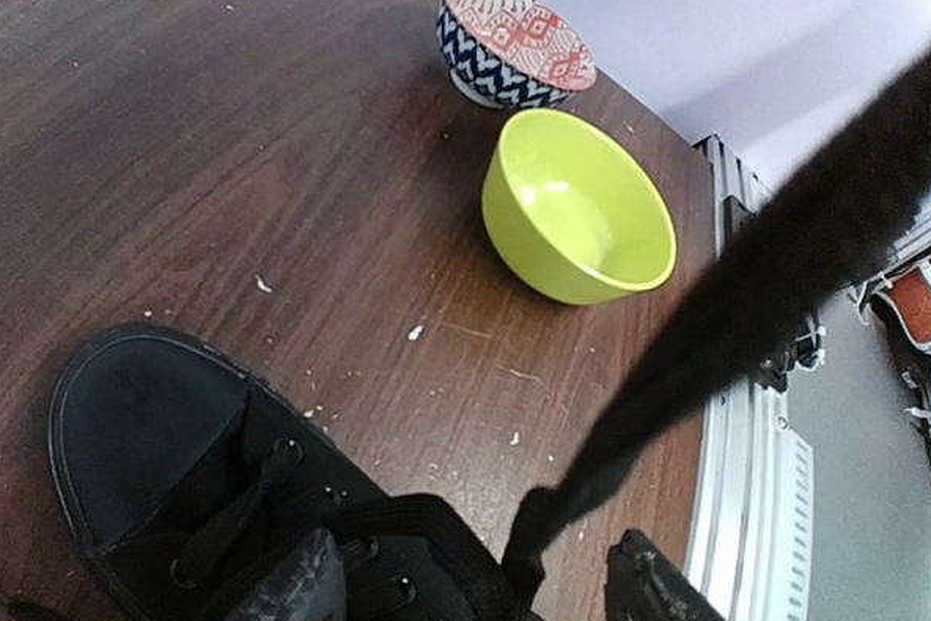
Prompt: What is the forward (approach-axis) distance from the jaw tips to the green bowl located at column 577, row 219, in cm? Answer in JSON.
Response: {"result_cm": 23.4}

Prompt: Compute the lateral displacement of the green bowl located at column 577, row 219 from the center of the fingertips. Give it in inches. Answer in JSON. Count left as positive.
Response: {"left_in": -2.4}

